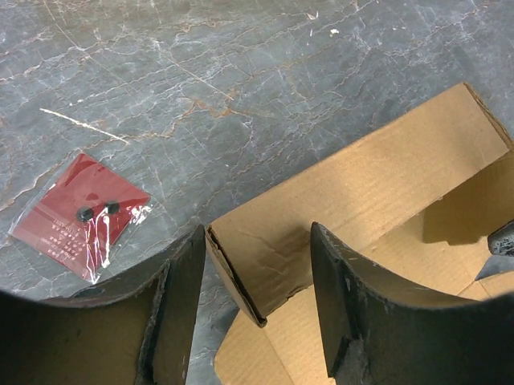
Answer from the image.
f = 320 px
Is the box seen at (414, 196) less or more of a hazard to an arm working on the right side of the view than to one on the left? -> More
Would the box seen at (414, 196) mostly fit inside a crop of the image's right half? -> Yes
